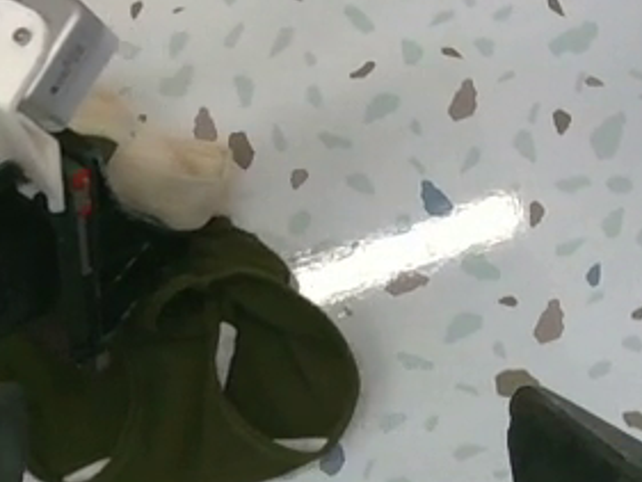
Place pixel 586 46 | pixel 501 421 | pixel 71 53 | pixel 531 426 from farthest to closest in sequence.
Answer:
pixel 586 46
pixel 501 421
pixel 71 53
pixel 531 426

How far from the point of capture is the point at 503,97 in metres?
0.468

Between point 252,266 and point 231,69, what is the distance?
0.369 feet

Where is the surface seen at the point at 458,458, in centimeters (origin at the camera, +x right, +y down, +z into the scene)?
(6.7, 10.6, 43.6)

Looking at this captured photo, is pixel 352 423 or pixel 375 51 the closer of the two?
pixel 352 423

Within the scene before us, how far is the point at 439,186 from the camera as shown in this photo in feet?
1.516

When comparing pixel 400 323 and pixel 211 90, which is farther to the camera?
pixel 211 90

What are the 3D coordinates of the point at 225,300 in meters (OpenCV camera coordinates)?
(-0.047, 0.029, 0.436)

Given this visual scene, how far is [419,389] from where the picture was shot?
0.444 m

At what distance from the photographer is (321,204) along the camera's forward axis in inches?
18.32

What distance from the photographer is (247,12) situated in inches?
19.23

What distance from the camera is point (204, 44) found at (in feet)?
1.598

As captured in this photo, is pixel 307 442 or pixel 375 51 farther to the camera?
pixel 375 51

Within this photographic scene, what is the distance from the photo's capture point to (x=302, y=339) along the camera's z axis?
42.9cm

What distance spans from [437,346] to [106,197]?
18.0cm

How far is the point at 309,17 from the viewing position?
0.485 m

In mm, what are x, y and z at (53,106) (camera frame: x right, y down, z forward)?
(-92, -46, 306)

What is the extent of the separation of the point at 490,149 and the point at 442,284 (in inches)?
2.87

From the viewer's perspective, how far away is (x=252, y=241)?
455 millimetres

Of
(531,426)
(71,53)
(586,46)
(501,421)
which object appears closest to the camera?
(531,426)

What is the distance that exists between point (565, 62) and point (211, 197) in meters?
0.192

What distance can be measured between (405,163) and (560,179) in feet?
0.254

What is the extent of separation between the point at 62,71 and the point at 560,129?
0.856ft
